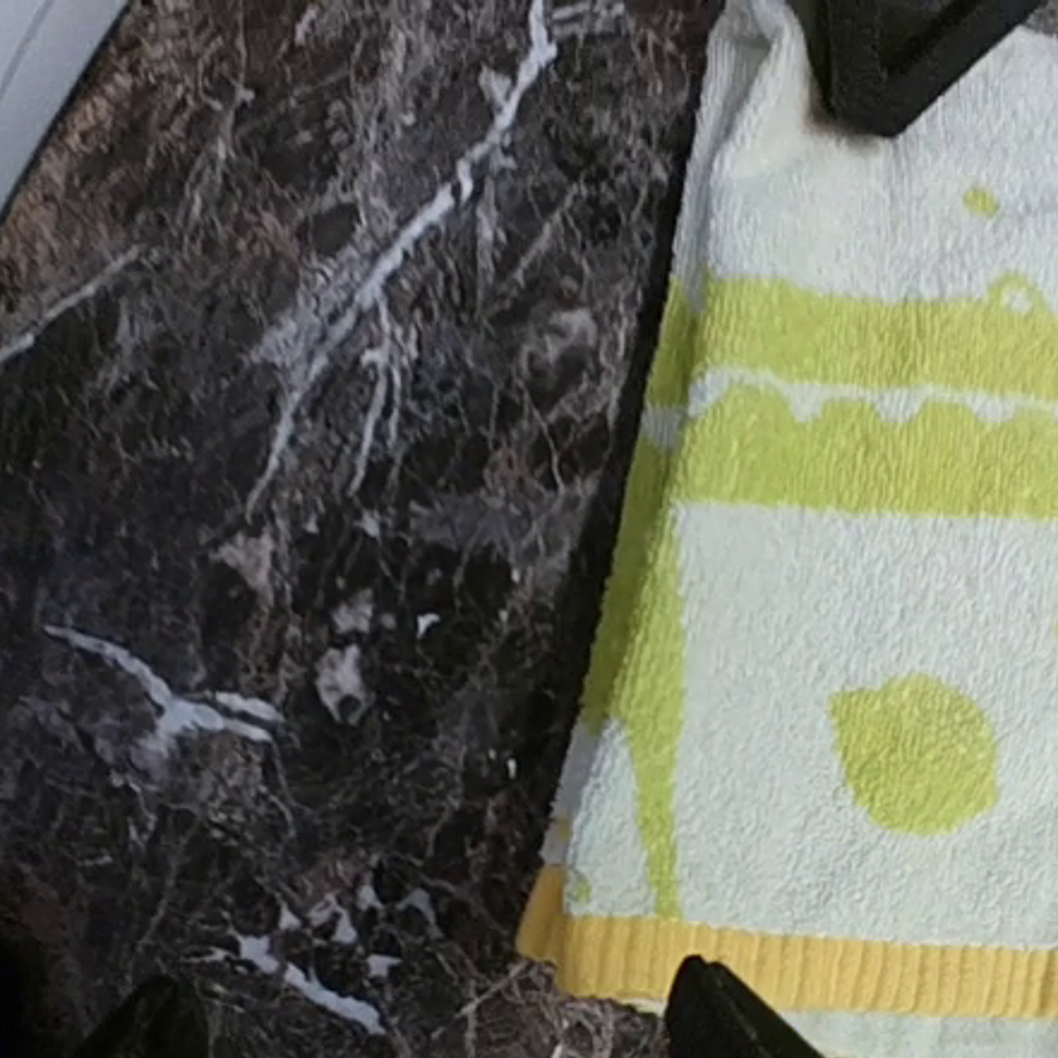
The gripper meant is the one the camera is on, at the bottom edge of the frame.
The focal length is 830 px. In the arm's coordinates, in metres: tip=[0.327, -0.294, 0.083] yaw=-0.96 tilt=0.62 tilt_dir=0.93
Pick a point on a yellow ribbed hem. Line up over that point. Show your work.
Yellow ribbed hem: pixel (612, 958)
Spot straight below the gripper: (513, 892)
Error right in the image ≈ 0.021 m
Error up in the image ≈ -0.005 m
Image right, in the arm's axes = (cos(yaw), sin(yaw)) = (cos(-0.96), sin(-0.96)) = (0.574, -0.819)
Image up, in the arm's axes = (-sin(yaw), cos(yaw)) = (0.819, 0.574)
Move = error right * image right + error up * image up = 0.021 * (0.574, -0.819) + (-0.005) * (0.819, 0.574) = (0.008, -0.020) m
Target = tip + move = (0.327, -0.294) + (0.008, -0.020) = (0.335, -0.314) m
Length of the move = sqrt(0.008^2 + (-0.020)^2) = 0.022 m
Lined up already (within 0.02 m)? 0.022 >= 0.02, so no
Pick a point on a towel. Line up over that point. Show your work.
Towel: pixel (857, 778)
Spot straight below the gripper: (513, 892)
Error right in the image ≈ 0.068 m
Error up in the image ≈ 0.023 m
Image right, in the arm's axes = (cos(yaw), sin(yaw)) = (cos(-0.96), sin(-0.96)) = (0.574, -0.819)
Image up, in the arm's axes = (-sin(yaw), cos(yaw)) = (0.819, 0.574)
Move = error right * image right + error up * image up = 0.068 * (0.574, -0.819) + 0.023 * (0.819, 0.574) = (0.058, -0.042) m
Target = tip + move = (0.327, -0.294) + (0.058, -0.042) = (0.385, -0.336) m
Length of the move = sqrt(0.058^2 + (-0.042)^2) = 0.072 m
Lined up already (within 0.02 m)? 0.072 >= 0.02, so no
